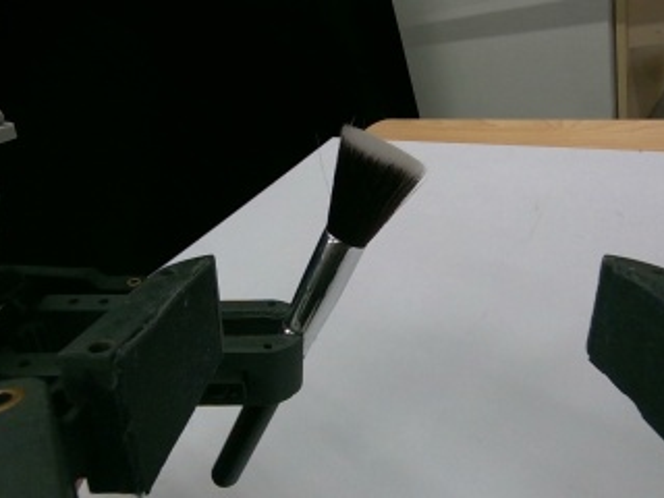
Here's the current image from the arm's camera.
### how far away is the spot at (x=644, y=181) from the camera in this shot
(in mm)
337 millimeters

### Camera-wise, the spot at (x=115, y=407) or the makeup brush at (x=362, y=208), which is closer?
the spot at (x=115, y=407)

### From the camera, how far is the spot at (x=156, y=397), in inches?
2.9 inches

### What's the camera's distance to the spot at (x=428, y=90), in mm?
1724 millimeters

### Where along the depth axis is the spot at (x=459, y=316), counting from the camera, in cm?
30.3 centimeters

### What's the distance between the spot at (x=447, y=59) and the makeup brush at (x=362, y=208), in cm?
165.2 centimeters

